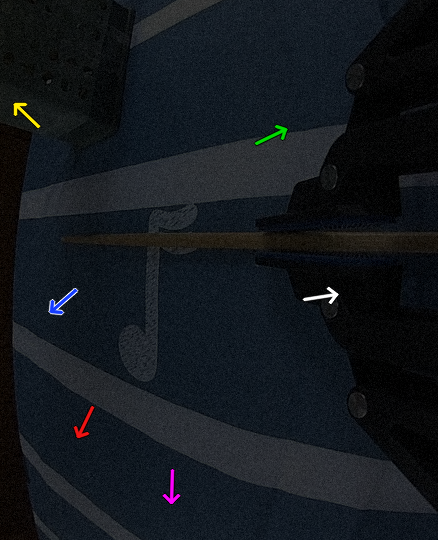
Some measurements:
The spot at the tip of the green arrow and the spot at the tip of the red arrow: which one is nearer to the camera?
the spot at the tip of the green arrow

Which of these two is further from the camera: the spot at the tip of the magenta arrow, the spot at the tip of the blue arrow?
the spot at the tip of the blue arrow

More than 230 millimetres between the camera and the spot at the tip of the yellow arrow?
no

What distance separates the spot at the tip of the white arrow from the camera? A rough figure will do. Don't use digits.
seventy-four millimetres

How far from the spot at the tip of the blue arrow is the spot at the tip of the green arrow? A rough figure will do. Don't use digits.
two hundred sixteen millimetres

